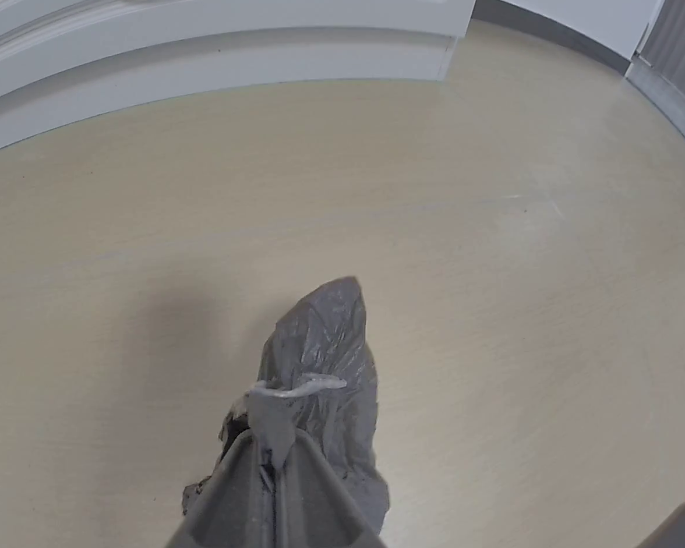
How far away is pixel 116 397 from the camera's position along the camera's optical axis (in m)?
0.154

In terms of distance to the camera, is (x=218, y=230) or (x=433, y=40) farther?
(x=433, y=40)

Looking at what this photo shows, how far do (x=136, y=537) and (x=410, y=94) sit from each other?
0.567m

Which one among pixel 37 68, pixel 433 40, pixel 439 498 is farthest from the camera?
pixel 433 40

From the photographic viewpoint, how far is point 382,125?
0.356m

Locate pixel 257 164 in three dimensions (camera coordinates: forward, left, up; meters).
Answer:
(0.285, 0.082, 0.111)

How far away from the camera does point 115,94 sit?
0.287 m

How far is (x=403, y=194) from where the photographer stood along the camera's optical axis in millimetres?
295

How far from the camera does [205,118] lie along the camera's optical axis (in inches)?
12.46

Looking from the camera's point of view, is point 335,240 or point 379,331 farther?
point 335,240

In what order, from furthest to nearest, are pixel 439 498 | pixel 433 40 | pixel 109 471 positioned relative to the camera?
1. pixel 433 40
2. pixel 439 498
3. pixel 109 471

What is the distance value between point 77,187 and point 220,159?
0.536 ft

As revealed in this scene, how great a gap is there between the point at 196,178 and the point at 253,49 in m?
0.203

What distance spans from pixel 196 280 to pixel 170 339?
0.050 meters

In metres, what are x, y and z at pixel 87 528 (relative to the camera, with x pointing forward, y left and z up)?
(0.106, 0.146, -0.163)

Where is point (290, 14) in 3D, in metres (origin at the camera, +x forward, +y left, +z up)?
(0.292, 0.045, 0.312)

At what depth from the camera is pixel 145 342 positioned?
17.7 cm

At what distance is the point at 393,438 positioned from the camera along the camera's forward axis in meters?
0.182

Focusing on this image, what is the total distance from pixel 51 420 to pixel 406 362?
0.836ft

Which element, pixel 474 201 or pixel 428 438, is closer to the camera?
pixel 428 438

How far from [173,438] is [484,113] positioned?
55.2 centimetres

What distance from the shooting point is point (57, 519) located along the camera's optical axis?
10.1cm

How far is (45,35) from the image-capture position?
0.175 metres
